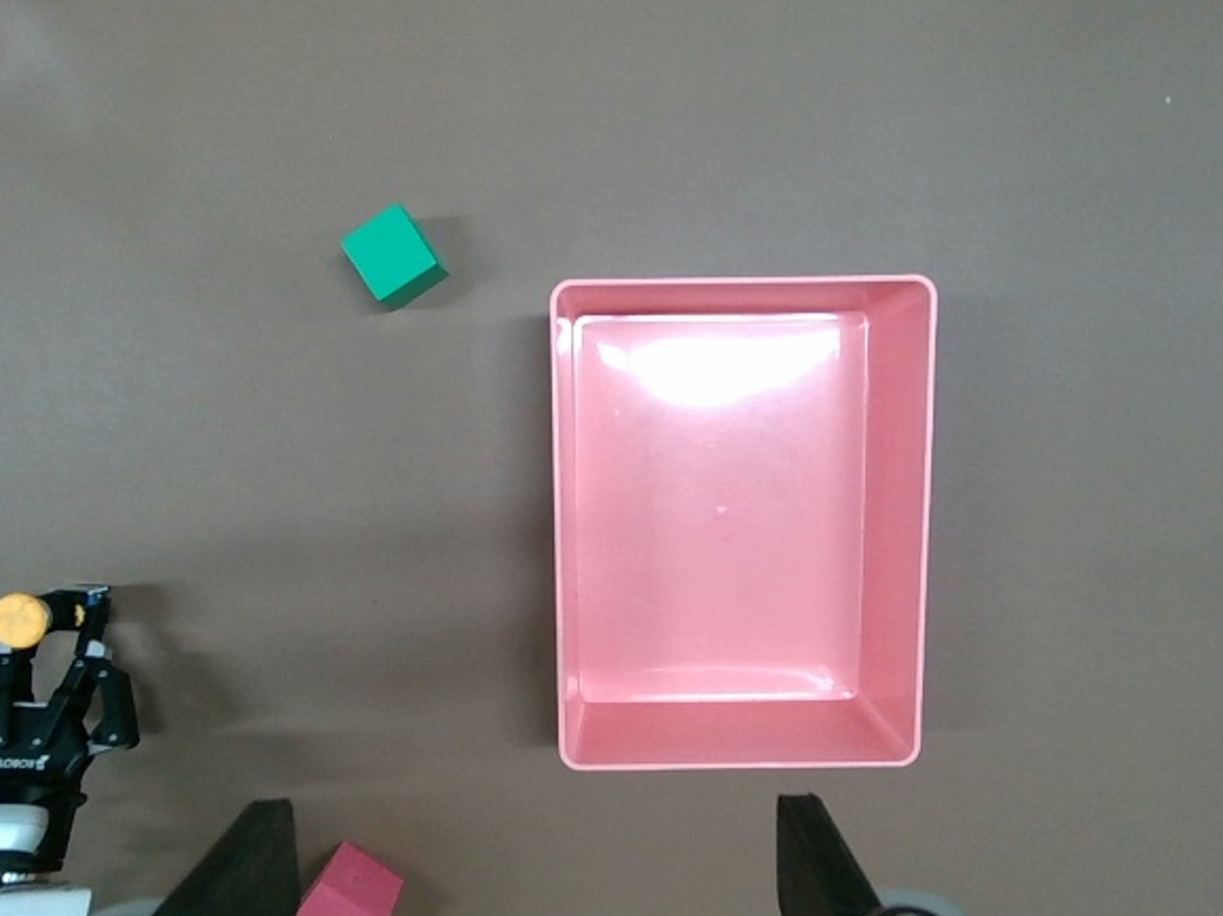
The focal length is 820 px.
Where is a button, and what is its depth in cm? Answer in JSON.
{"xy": [15, 620], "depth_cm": 54.0}
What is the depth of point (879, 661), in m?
0.603
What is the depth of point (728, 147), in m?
0.592
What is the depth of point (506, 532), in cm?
63.2
